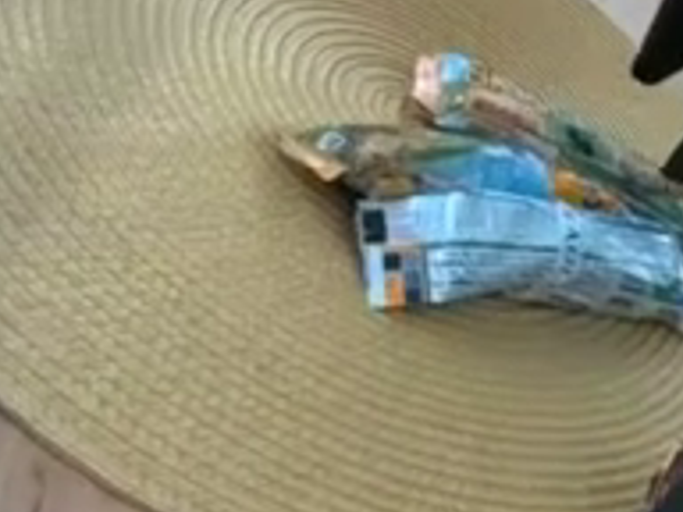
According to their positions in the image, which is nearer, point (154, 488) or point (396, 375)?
point (154, 488)

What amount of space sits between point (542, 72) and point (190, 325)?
0.235m

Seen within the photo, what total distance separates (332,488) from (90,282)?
2.89 inches

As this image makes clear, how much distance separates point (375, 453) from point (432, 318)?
58 millimetres

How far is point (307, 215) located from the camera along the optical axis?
344 mm

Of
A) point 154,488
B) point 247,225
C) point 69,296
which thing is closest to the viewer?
point 154,488

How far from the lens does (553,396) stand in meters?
0.336

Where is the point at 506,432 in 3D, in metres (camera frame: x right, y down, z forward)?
(0.045, 0.049, 0.318)

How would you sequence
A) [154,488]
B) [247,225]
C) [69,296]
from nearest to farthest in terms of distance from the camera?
[154,488]
[69,296]
[247,225]

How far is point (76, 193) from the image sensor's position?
309 millimetres

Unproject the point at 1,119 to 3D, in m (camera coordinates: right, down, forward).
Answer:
(-0.080, -0.033, 0.317)

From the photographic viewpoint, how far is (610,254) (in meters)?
0.364

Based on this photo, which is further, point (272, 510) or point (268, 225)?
point (268, 225)

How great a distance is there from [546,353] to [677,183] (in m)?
0.094

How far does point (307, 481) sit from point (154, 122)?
4.64 inches

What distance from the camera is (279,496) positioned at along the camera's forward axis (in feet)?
0.883

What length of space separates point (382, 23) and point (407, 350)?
0.537ft

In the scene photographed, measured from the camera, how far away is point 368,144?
345 mm

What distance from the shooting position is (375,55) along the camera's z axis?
42.2 centimetres

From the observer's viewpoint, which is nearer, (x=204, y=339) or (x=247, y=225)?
(x=204, y=339)

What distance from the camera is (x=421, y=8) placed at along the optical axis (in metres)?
0.462

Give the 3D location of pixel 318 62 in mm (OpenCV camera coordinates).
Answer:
(-5, -64, 401)

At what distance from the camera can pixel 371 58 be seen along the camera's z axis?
419 millimetres
